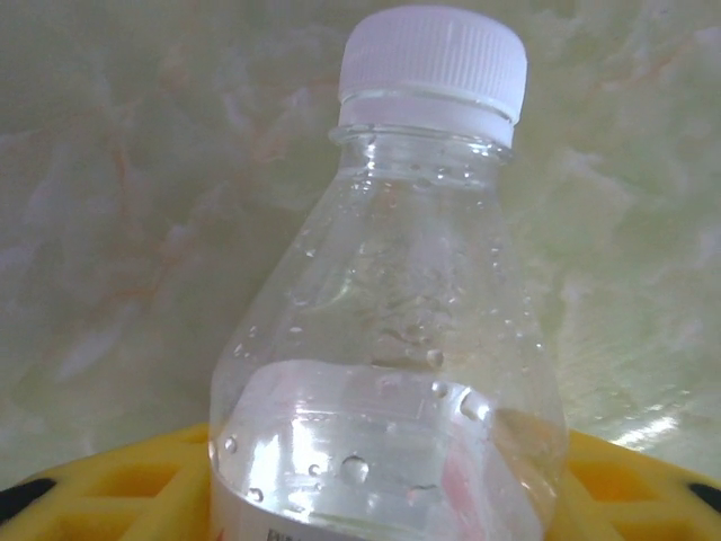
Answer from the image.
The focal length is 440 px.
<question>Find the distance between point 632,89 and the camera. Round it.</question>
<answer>5 in</answer>
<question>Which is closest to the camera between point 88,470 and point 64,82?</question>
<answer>point 88,470</answer>
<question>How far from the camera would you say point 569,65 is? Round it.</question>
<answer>5 in</answer>
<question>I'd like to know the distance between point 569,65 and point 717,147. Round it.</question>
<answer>2 in</answer>
